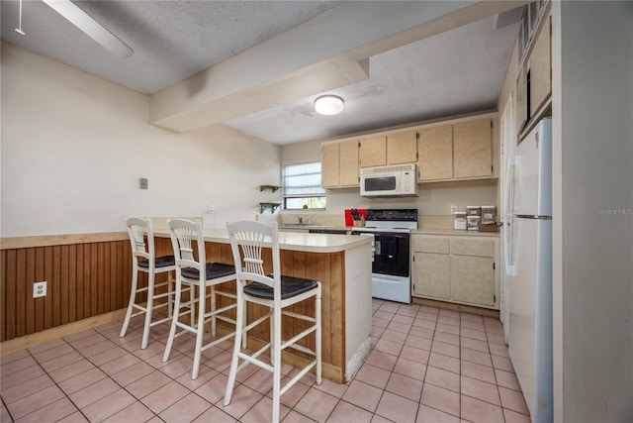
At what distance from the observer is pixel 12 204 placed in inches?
82.6

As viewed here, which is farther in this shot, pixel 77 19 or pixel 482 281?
pixel 482 281

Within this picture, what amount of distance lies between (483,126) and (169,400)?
3.94 meters

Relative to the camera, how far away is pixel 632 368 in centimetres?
101

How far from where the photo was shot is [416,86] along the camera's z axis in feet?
9.16

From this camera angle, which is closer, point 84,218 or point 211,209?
point 84,218

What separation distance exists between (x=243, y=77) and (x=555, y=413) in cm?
288

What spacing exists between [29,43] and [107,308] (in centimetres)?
245

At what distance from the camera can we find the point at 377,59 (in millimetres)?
2301

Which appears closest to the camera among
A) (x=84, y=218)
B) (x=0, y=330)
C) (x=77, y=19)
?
(x=77, y=19)

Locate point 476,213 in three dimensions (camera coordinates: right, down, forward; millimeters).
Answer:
(2021, 25, 3234)

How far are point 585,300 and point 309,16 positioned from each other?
2231 mm

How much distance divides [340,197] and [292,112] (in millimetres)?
1687

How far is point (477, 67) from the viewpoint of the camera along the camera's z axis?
2.43m

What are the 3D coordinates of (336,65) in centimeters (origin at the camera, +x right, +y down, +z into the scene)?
(15, -108, 190)

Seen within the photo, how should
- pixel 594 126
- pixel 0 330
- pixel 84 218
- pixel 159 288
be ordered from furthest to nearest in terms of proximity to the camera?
1. pixel 159 288
2. pixel 84 218
3. pixel 0 330
4. pixel 594 126

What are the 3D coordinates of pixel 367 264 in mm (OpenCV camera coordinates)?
(415, 435, 2082)

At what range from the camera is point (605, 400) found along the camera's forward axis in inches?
41.0

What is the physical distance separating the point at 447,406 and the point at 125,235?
10.7ft

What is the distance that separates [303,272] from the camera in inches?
74.2

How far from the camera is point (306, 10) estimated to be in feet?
5.75

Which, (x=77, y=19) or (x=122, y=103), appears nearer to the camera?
(x=77, y=19)

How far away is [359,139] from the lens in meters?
3.94
